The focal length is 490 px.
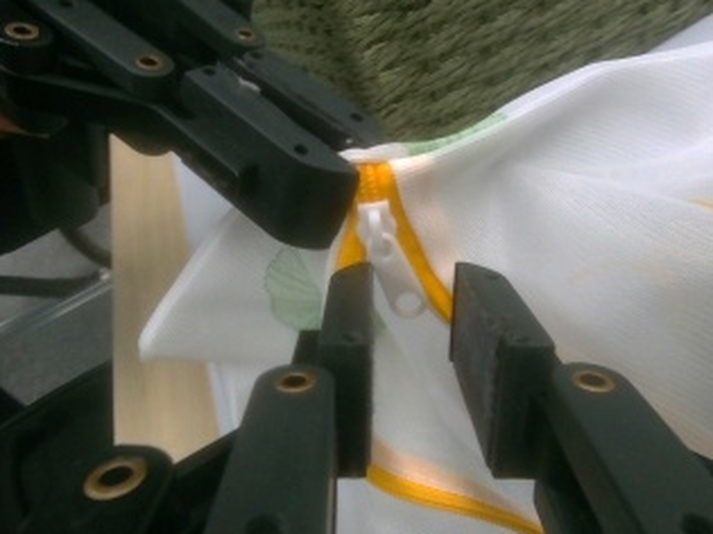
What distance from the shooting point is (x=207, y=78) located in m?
0.097

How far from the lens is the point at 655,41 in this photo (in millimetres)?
233

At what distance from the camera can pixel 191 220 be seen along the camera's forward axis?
29.3 centimetres

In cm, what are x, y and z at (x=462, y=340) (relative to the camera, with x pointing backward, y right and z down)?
(-9.3, 2.0, 1.4)

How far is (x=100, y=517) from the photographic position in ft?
0.168

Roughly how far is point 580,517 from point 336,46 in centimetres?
18.1

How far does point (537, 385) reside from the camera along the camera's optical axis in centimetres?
7.3

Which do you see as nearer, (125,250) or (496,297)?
(496,297)

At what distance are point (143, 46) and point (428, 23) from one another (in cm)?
12.0

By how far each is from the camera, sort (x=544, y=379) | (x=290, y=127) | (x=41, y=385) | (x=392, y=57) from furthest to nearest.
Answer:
(x=41, y=385) → (x=392, y=57) → (x=290, y=127) → (x=544, y=379)

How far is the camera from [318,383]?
0.067 metres

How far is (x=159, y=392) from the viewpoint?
226 mm

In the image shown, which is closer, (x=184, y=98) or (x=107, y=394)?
(x=184, y=98)

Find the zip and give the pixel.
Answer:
(433, 498)

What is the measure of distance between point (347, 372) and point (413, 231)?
0.038 m

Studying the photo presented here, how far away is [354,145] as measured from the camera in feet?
0.298

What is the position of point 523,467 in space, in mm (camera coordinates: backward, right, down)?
(-77, 27, 32)

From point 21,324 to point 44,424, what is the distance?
1.138 metres
